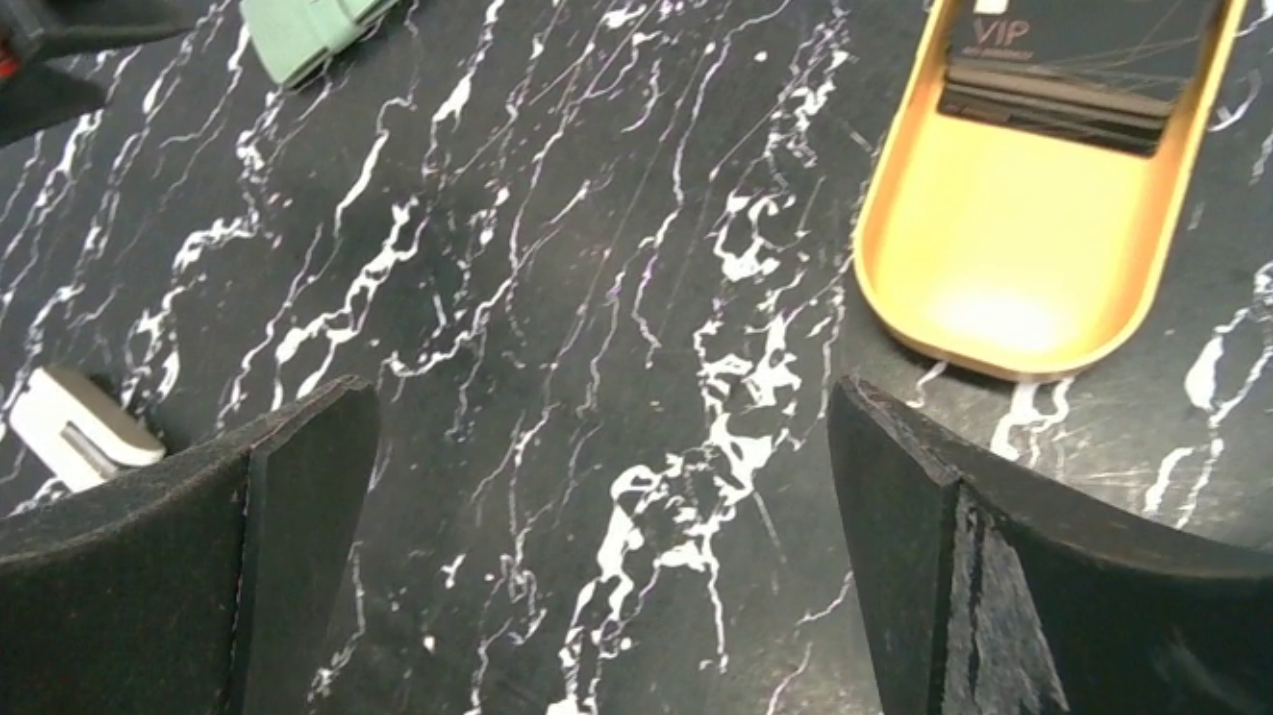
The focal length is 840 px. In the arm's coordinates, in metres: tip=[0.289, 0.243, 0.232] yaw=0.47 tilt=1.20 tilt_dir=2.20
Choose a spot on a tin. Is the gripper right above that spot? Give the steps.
Tin: pixel (998, 298)
Going straight down, the gripper lands at: (816, 481)
Offset right in the picture ≈ 0.078 m
Offset up in the picture ≈ 0.068 m
Picture right, in the arm's axes = (cos(yaw), sin(yaw)) = (cos(0.47), sin(0.47)) = (0.892, 0.453)
Picture up, in the arm's axes = (-sin(yaw), cos(yaw)) = (-0.453, 0.892)
Move = offset right × picture right + offset up × picture up = 0.078 × (0.892, 0.453) + 0.068 × (-0.453, 0.892) = (0.039, 0.096) m
Target = tip + move = (0.289, 0.243) + (0.039, 0.096) = (0.328, 0.339) m
Distance to move = √(0.039² + 0.096²) = 0.104 m
Lined up (within 0.02 m)? 0.104 ≥ 0.02, so no
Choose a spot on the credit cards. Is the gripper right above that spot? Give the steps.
Credit cards: pixel (1085, 29)
Going straight down, the gripper lands at: (816, 481)
Offset right in the picture ≈ 0.120 m
Offset up in the picture ≈ 0.161 m
Picture right, in the arm's axes = (cos(yaw), sin(yaw)) = (cos(0.47), sin(0.47)) = (0.892, 0.453)
Picture up, in the arm's axes = (-sin(yaw), cos(yaw)) = (-0.453, 0.892)
Move = offset right × picture right + offset up × picture up = 0.120 × (0.892, 0.453) + 0.161 × (-0.453, 0.892) = (0.034, 0.198) m
Target = tip + move = (0.289, 0.243) + (0.034, 0.198) = (0.323, 0.441) m
Distance to move = √(0.034² + 0.198²) = 0.201 m
Lined up (within 0.02 m)? 0.201 ≥ 0.02, so no
